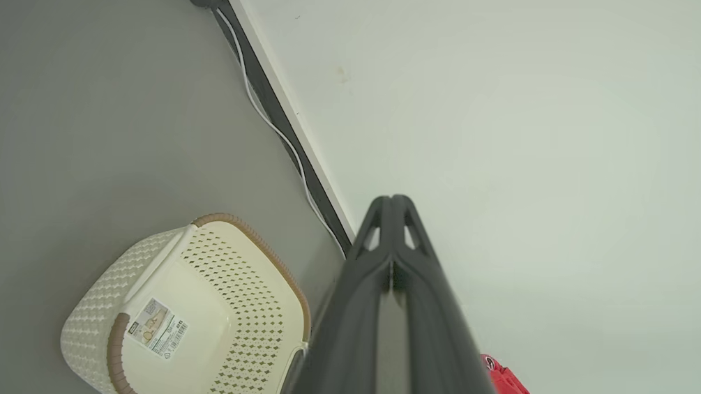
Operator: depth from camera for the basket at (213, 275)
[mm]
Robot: 512
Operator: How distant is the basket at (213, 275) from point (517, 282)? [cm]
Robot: 67.0
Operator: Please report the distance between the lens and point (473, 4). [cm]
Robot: 47.7
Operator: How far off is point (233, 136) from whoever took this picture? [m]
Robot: 0.609
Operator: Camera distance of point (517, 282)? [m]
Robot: 0.799
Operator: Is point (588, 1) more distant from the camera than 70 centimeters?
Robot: No
